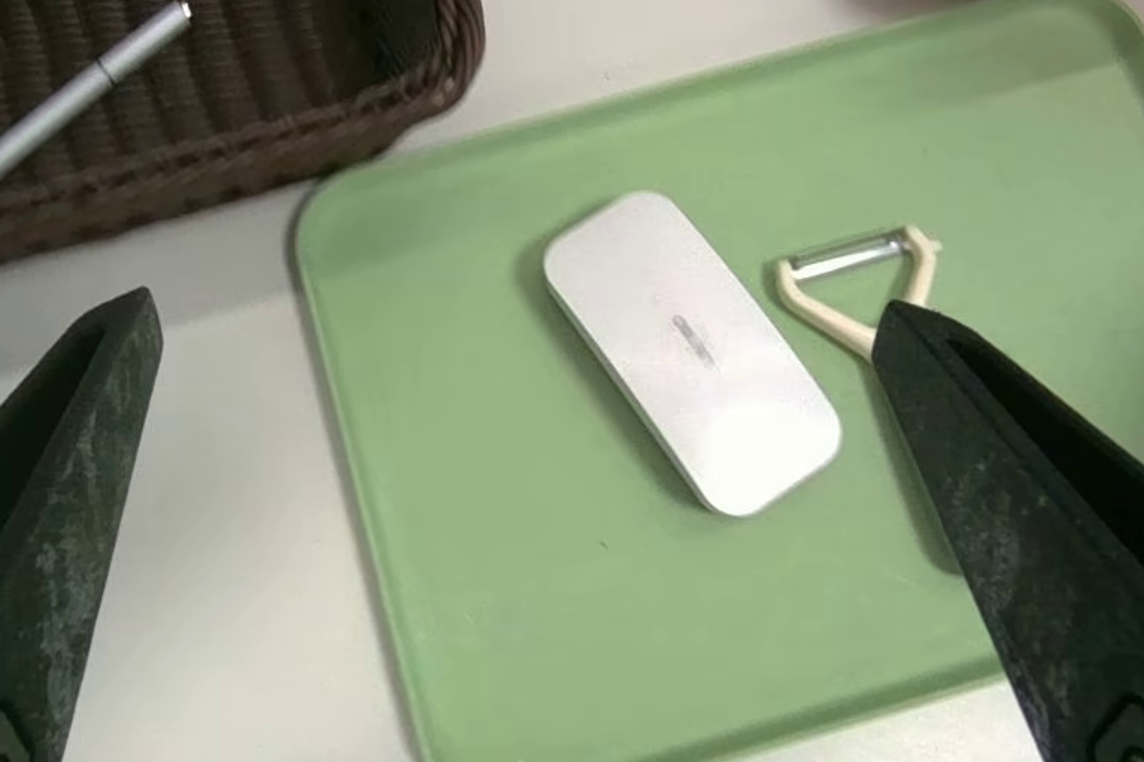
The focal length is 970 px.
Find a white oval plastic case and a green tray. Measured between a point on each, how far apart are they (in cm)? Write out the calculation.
White oval plastic case: pixel (694, 351), depth ≈ 36.7 cm
Green tray: pixel (531, 647), depth ≈ 37.1 cm
Difference in the image plane ≈ 13.0 cm
Depth difference = 37.1 - 36.7 = 0.4 cm
Distance = √(difference in the image plane² + depth difference²) = √(13.0² + 0.4²) = 13.0 cm
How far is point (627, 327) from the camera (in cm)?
37.3
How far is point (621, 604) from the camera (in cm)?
37.3
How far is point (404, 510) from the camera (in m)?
0.388
